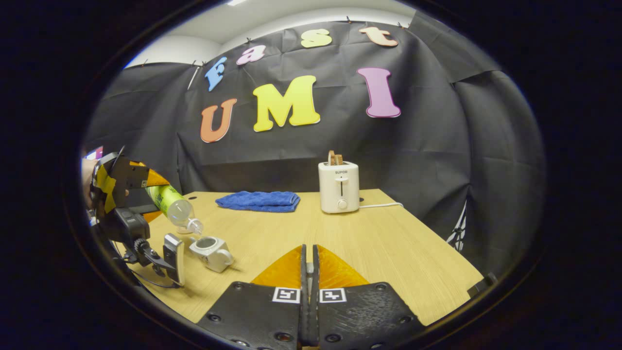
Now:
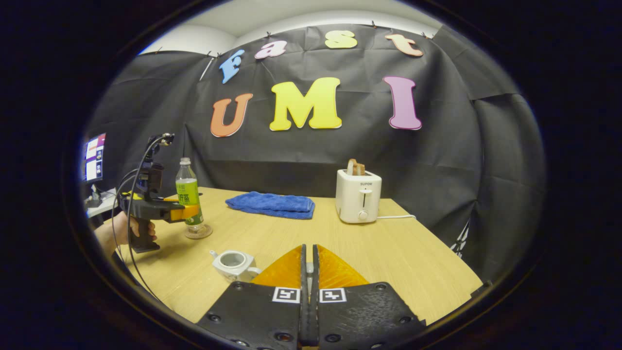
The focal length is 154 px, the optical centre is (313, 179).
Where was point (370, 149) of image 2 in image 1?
[350, 141]
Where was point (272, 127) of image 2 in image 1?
[256, 128]
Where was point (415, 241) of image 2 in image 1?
[399, 228]
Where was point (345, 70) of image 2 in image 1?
[321, 67]
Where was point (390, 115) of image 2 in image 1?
[367, 105]
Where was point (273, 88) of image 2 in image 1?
[254, 91]
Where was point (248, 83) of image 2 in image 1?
[231, 89]
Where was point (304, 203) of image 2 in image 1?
[288, 198]
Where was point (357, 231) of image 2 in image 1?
[338, 220]
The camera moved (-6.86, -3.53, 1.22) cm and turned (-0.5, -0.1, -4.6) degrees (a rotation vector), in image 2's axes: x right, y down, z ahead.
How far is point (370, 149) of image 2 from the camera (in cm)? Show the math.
In image 1: (350, 141)
Lens distortion: too large to triangulate
Depth by eye ≈ 62.9 cm
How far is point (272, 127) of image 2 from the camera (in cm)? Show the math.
In image 1: (256, 128)
Lens distortion: too large to triangulate
Depth by eye ≈ 72.4 cm
